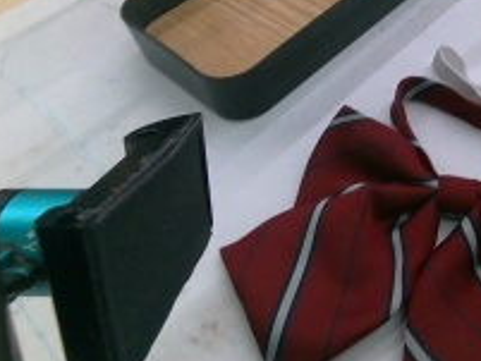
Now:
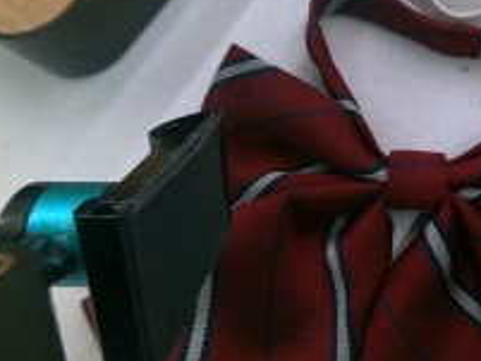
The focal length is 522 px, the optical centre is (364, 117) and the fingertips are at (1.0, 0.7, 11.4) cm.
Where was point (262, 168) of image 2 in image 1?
[353, 179]
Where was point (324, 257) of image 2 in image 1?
[390, 236]
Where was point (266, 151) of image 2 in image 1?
[357, 169]
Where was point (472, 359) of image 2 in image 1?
out of view
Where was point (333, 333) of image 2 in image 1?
[391, 284]
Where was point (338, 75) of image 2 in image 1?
[410, 128]
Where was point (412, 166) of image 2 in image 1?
[455, 181]
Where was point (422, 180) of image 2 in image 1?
[461, 189]
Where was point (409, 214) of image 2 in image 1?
[451, 219]
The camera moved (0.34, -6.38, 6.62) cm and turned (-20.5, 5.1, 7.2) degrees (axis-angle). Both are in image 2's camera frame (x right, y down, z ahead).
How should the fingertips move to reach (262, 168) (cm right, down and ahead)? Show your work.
Same point in image 1: (353, 179)
Lens distortion: small
Without the rotation = (353, 179) rotated by (20.5, -5.1, -7.2) degrees = (301, -6)
Shift in y = -6 − 168 = -174 px
Pixels from centre = -6 − 117 = -123 px
Depth = (focal length × move down − pixels from centre × move ahead) / shift = (522 × (-6.38) − (-123) × 6.62) / (-174) = (-3330.36 − (-814.26)) / (-174) = -2516.1 / (-174) = 14.5 cm
Right of the camera = (x − centre x) × depth / focal length = (262 − 364) × 14.5 / 522 = -2.8 cm
Down from the camera = (y − centre y) × depth / focal length = (168 − 117) × 14.5 / 522 = 1.4 cm
From the fingertips = (right, down, depth) − fingertips = (-2.8, 1.4, 14.5) − (1.0, 0.7, 11.4) = (-3.8, 0.7, 3.1) cm
Between the fingers? no
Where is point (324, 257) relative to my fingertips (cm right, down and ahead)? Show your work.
Same point in image 1: (390, 236)
Lens distortion: small
Without the rotation = (390, 236) rotated by (20.5, -5.1, -7.2) degrees = (346, 46)
Shift in y = 46 − 257 = -211 px
Pixels from centre = 46 − 117 = -71 px
Depth = (focal length × move down − pixels from centre × move ahead) / shift = (522 × (-6.38) − (-71) × 6.62) / (-211) = (-3330.36 − (-470.02)) / (-211) = -2860.34 / (-211) = 13.6 cm
Right of the camera = (x − centre x) × depth / focal length = (324 − 364) × 13.6 / 522 = -1.0 cm
Down from the camera = (y − centre y) × depth / focal length = (257 − 117) × 13.6 / 522 = 3.6 cm
From the fingertips = (right, down, depth) − fingertips = (-1.0, 3.6, 13.6) − (1.0, 0.7, 11.4) = (-2.0, 2.9, 2.2) cm
Between the fingers? no
